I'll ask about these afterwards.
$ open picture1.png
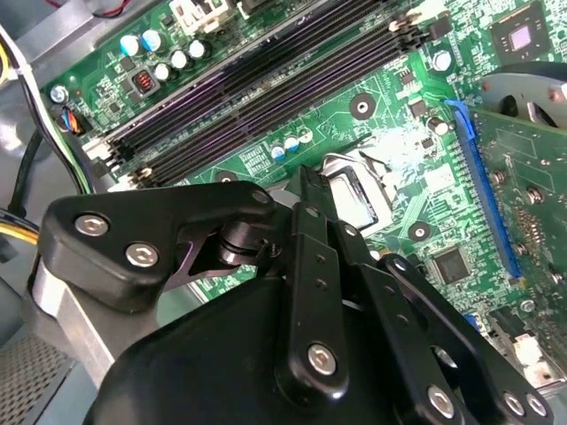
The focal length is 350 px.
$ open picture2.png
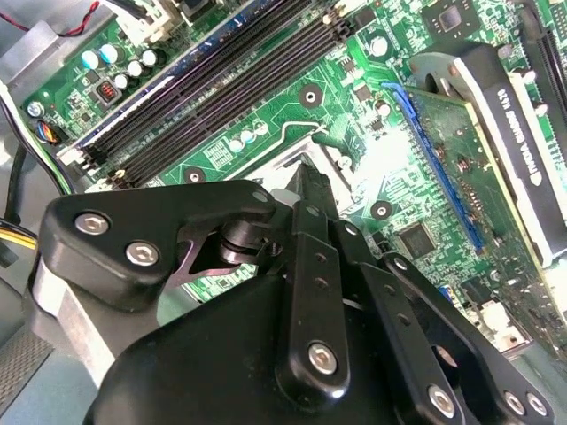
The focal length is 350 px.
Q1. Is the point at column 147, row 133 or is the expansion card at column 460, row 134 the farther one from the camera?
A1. the point at column 147, row 133

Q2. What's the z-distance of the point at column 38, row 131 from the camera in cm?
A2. 16.8 cm

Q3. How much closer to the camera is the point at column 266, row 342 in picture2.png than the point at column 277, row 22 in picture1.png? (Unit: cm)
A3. 7.9 cm

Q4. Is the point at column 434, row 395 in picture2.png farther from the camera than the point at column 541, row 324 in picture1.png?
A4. nope

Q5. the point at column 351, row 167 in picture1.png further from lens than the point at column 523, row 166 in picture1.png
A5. yep

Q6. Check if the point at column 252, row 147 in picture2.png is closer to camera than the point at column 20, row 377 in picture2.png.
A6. nope

